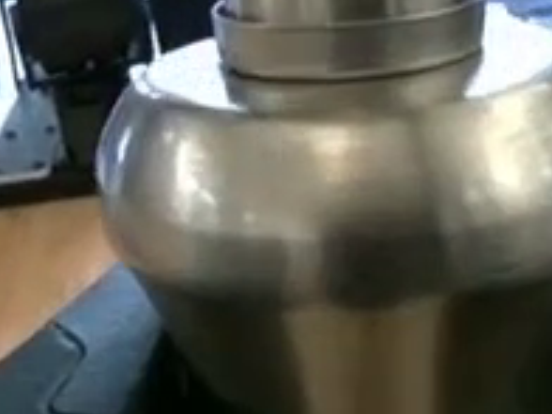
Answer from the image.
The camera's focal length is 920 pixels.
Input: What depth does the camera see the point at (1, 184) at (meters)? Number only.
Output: 0.646
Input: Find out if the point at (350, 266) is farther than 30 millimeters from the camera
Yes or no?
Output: yes
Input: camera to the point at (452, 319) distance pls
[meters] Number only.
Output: 0.066
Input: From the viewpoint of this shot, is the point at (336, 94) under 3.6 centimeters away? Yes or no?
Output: no
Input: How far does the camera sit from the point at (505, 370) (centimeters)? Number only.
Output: 7.0
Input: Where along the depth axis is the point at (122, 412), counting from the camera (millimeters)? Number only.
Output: 65
